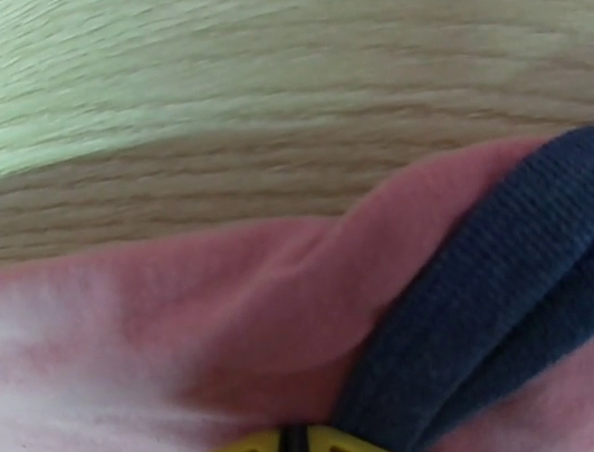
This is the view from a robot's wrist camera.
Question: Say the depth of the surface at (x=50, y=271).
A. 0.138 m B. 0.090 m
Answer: B.

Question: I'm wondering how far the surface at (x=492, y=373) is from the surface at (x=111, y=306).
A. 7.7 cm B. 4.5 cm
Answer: A.

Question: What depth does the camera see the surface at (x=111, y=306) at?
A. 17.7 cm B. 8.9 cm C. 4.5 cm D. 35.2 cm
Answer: B.

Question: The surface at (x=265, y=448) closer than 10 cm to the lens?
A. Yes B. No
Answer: A.

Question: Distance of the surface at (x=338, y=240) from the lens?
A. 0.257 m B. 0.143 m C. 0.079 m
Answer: C.

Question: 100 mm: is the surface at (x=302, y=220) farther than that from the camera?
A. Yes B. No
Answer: B.

